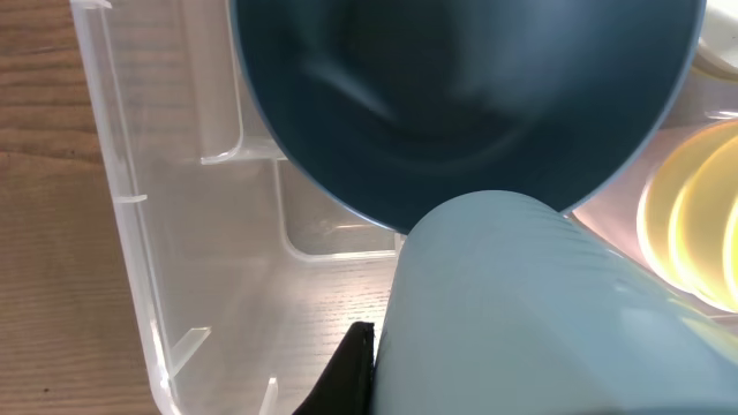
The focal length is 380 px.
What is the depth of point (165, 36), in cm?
21.5
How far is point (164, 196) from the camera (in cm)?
23.7
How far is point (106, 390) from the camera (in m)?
0.267
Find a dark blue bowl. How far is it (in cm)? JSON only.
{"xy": [434, 99], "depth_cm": 20.1}
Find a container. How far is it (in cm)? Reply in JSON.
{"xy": [260, 266], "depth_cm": 25.0}
